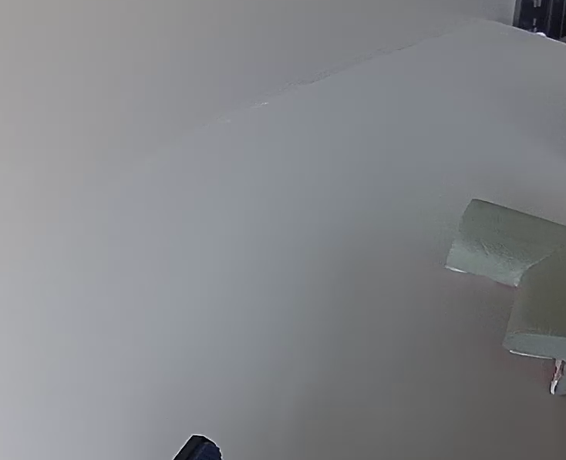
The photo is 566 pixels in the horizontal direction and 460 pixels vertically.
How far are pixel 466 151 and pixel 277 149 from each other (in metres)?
0.11

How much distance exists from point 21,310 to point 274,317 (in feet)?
0.45

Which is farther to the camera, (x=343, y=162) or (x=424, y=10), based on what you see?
(x=424, y=10)

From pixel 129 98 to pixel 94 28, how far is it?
5.0 cm

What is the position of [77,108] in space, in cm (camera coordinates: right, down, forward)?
(-11.8, -7.1, 24.6)

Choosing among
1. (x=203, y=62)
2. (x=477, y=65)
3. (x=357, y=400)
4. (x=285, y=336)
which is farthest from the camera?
(x=477, y=65)

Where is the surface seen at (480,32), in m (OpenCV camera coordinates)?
(0.183, -0.209, 0.428)

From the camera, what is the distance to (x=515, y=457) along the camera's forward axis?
123mm

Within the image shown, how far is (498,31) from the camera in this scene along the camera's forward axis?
1.418 ft

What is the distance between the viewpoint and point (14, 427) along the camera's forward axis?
6.50 inches

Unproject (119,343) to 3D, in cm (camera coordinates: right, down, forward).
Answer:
(-7.0, 4.3, 18.8)

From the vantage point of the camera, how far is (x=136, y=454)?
0.487ft

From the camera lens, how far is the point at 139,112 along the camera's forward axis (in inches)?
10.78

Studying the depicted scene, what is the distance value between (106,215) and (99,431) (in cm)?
13.3

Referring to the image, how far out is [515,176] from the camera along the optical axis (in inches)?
9.22

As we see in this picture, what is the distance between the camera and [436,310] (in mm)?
174

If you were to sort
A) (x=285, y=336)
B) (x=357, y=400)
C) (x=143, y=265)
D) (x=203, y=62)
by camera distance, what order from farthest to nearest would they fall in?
1. (x=203, y=62)
2. (x=143, y=265)
3. (x=285, y=336)
4. (x=357, y=400)

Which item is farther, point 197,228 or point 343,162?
point 343,162

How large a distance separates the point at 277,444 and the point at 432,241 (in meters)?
0.11

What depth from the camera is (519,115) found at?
286 millimetres

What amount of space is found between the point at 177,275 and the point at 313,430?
0.322ft

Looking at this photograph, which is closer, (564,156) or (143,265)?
(143,265)

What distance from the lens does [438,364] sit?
15.6 centimetres
